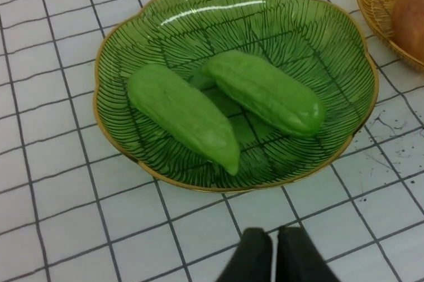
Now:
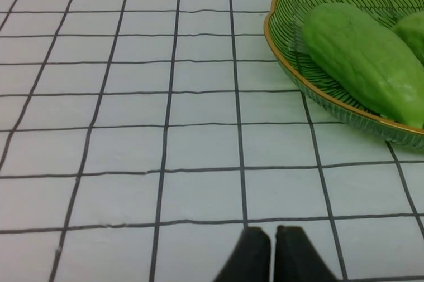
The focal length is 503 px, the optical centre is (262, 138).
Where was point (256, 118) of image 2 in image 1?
[110, 189]
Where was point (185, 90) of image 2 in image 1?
[43, 176]
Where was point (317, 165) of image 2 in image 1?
[167, 220]
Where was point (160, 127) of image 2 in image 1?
[32, 224]
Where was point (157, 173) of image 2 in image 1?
[42, 269]
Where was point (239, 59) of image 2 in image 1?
[82, 126]
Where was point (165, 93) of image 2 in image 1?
[26, 185]
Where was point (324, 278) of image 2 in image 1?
on the gripper
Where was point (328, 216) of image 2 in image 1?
[182, 265]
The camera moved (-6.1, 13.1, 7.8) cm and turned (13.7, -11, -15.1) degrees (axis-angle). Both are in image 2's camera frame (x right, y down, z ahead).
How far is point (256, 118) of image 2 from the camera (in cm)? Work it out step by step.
In image 1: (110, 189)
Lens distortion: small
Without the rotation = (110, 189) rotated by (-13.7, 11, 15.1) degrees = (182, 280)
Disparity in y = 280 − 118 = 162 px
Pixels from centre = 280 − 138 = 142 px
Depth = (focal length × move down − pixels from centre × move ahead) / disparity = (503 × 13.1 − 142 × 7.8) / 162 = (6589.3 − 1107.6) / 162 = 5481.7 / 162 = 33.8 cm
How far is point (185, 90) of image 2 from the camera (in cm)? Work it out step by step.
In image 1: (43, 176)
Lens distortion: small
Without the rotation = (43, 176) rotated by (-13.7, 11, 15.1) degrees = (127, 248)
Disparity in y = 248 − 90 = 158 px
Pixels from centre = 248 − 138 = 110 px
Depth = (focal length × move down − pixels from centre × move ahead) / disparity = (503 × 13.1 − 110 × 7.8) / 158 = (6589.3 − 858) / 158 = 5731.3 / 158 = 36.3 cm
